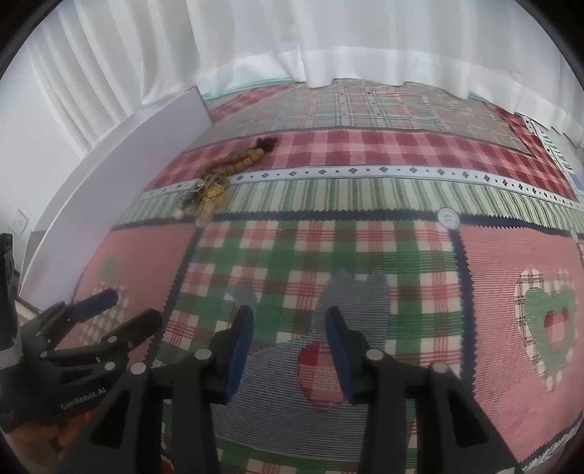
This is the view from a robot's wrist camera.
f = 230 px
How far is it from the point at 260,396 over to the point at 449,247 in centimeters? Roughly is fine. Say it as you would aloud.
Eighteen centimetres

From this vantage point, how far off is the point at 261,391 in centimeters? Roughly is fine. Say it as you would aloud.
Thirteen centimetres

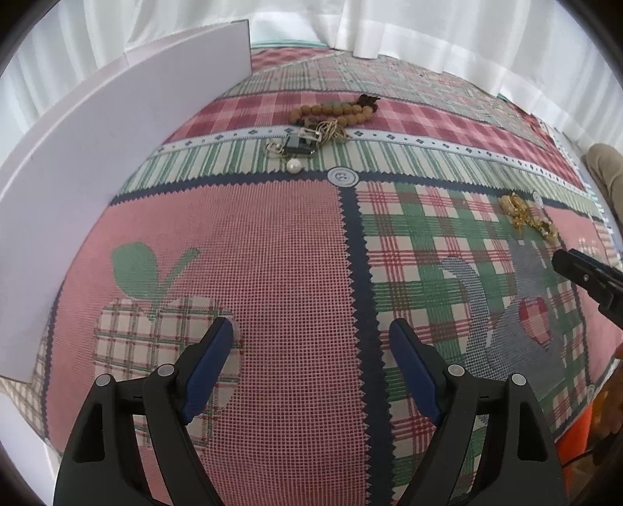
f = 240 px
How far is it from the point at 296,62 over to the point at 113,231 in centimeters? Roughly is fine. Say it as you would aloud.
Thirty-eight centimetres

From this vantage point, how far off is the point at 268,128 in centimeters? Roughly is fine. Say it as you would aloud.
Twenty centimetres

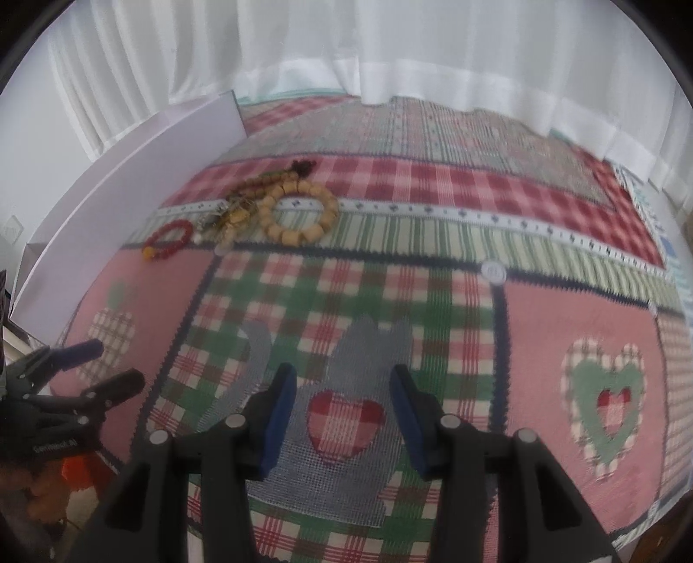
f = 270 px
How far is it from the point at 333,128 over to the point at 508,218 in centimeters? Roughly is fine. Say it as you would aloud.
Twenty-nine centimetres

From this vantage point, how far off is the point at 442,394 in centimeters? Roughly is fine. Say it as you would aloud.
Fifteen centimetres

